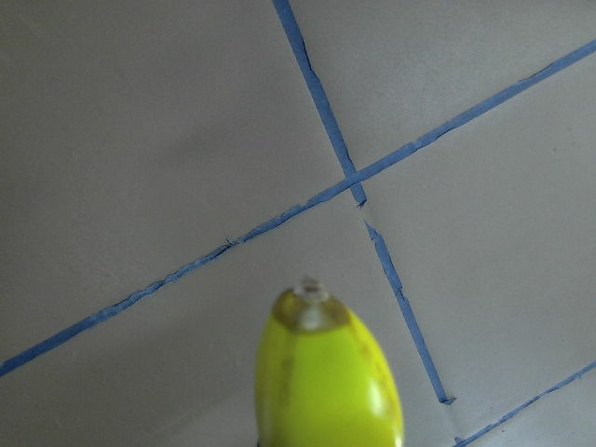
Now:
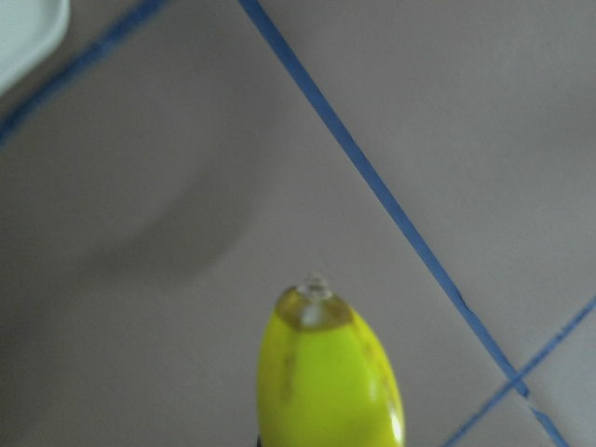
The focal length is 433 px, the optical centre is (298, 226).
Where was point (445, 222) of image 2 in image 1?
out of view
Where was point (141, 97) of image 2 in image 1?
out of view
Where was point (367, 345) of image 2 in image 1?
moved
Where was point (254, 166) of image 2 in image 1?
out of view
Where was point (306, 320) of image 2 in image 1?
moved
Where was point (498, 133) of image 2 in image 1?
out of view
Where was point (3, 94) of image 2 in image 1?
out of view
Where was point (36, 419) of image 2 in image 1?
out of view
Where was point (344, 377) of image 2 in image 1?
moved
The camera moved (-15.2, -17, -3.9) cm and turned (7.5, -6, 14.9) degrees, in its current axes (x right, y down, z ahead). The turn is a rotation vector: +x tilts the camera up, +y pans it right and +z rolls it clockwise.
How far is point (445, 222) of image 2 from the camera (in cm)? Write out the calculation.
In image 1: out of view, so can't triangulate
Estimated depth ~ 32.2 cm
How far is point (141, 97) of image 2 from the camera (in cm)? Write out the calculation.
In image 1: out of view, so can't triangulate
Estimated depth ~ 25.3 cm
